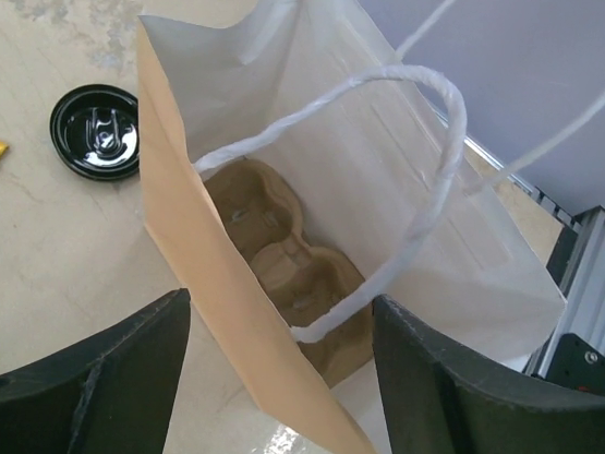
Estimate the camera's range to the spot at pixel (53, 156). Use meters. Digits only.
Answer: 0.408
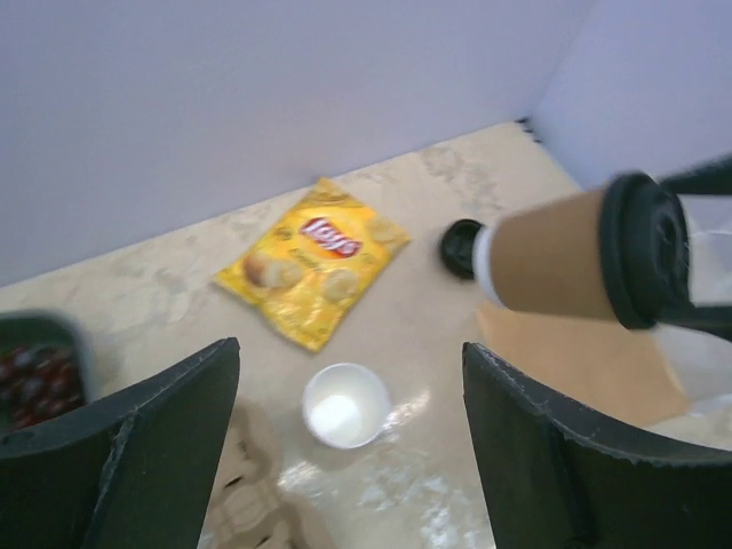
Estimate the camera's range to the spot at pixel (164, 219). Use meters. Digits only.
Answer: 0.598
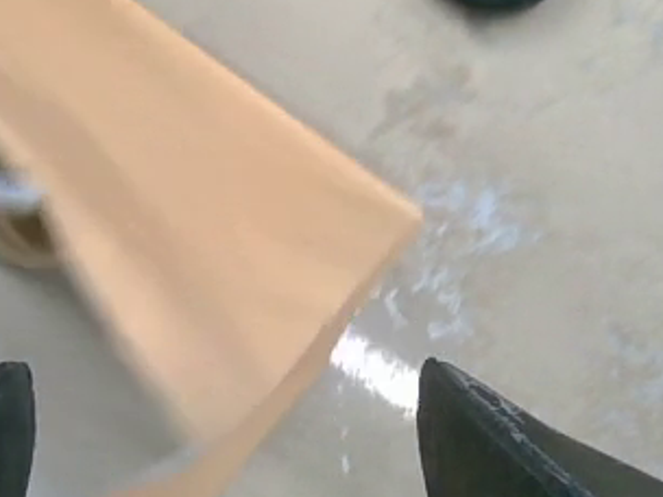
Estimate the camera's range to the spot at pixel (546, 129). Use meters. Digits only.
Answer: 0.544
